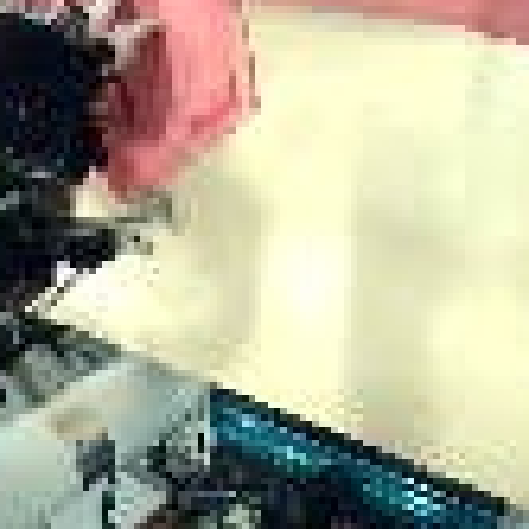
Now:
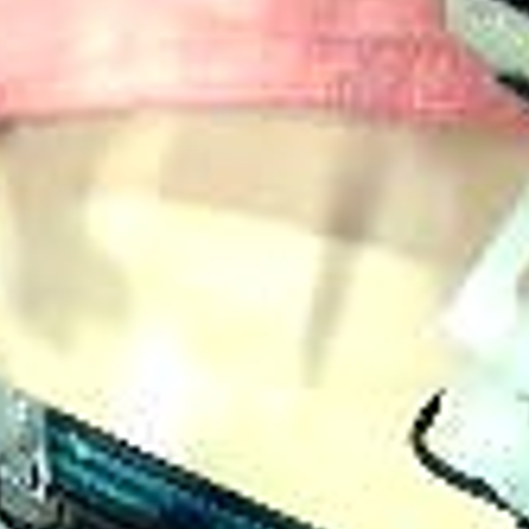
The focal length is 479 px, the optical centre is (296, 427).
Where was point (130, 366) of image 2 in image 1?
[309, 361]
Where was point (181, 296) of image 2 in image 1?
[357, 311]
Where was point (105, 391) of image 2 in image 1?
[284, 380]
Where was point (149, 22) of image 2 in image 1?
[315, 85]
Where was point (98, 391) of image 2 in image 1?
[278, 380]
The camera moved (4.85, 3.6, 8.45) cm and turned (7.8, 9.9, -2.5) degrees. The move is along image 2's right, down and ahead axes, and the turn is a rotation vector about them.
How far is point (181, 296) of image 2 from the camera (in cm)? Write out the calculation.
In image 1: (357, 311)
Lens distortion: small
Corrected for the turn = (357, 311) rotated by (-7.8, -9.9, 2.5) degrees = (277, 380)
Shift in x = 277 - 181 = 96 px
Pixels from centre = 277 - 296 = -19 px
Depth = (focal length * move right - pixels from centre * move ahead) / shift = (479 * 4.85 - (-19) * 8.45) / 96 = (2323.15 - (-160.55)) / 96 = 2483.7 / 96 = 25.9 cm
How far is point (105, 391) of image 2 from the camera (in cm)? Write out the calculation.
In image 1: (284, 380)
Lens distortion: too large to triangulate
Depth: about 30.1 cm
